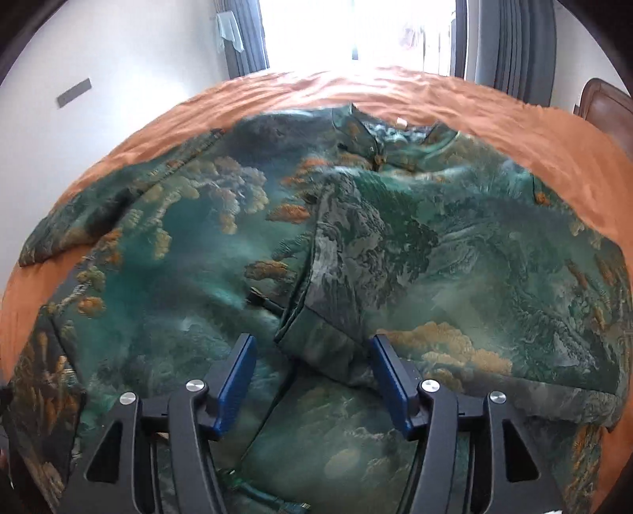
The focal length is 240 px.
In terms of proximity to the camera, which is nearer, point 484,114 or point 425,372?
point 425,372

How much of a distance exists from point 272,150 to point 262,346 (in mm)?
206

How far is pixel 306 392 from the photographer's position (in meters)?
0.110

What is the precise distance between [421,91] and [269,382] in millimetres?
775

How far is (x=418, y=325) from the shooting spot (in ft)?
0.399

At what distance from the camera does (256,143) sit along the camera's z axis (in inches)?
9.64

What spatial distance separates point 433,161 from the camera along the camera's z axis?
22.7cm

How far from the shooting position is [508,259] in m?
0.135

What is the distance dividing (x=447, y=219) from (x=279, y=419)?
17.0 cm

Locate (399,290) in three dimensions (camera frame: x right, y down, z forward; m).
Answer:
(0.051, 0.010, 0.134)

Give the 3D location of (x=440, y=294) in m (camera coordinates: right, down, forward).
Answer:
(0.076, 0.013, 0.131)

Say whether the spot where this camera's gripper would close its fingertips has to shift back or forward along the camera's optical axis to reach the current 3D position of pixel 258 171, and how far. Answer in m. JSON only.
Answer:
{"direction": "forward", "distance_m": 0.089}

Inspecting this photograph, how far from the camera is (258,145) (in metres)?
0.243

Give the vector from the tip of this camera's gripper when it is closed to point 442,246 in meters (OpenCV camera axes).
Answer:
(0.087, -0.054, 0.020)

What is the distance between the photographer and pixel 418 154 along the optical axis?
23.7 centimetres

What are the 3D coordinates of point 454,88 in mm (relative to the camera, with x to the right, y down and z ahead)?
(588, -757, 663)

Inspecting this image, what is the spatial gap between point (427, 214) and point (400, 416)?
0.141 m

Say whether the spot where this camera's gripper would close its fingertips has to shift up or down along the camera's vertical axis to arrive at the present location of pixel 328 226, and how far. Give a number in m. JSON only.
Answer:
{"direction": "up", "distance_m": 0.064}

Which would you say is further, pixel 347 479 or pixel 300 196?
pixel 300 196

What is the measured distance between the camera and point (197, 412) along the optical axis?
0.206 feet

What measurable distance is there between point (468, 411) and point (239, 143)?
301 millimetres

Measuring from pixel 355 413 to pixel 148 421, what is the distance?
0.288ft

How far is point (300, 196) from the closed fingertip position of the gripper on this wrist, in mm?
116

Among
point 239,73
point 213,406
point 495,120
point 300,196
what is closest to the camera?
point 213,406

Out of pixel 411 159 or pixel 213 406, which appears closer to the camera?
pixel 213 406

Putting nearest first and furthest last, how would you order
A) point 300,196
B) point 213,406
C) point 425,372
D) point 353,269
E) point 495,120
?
point 213,406
point 425,372
point 353,269
point 300,196
point 495,120

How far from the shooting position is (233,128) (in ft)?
0.844
